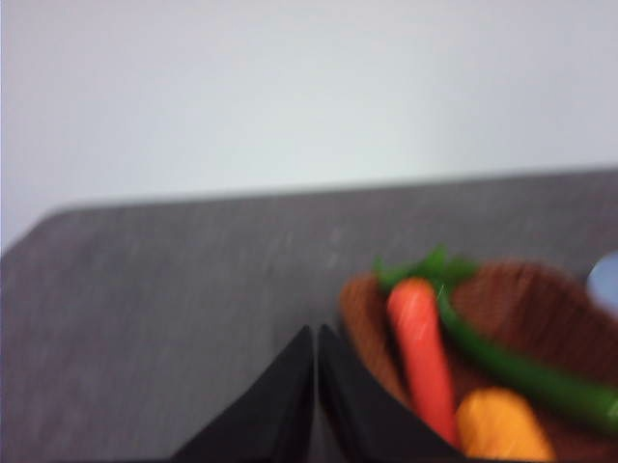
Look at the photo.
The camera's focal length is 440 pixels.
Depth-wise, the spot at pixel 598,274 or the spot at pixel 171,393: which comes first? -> the spot at pixel 171,393
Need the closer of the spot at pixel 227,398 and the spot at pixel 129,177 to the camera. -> the spot at pixel 227,398
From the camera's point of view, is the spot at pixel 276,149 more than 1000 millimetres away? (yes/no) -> no
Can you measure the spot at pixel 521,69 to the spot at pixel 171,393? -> 742 millimetres
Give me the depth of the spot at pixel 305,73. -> 702 millimetres
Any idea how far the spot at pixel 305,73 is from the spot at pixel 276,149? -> 133 millimetres
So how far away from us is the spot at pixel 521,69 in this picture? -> 761 millimetres
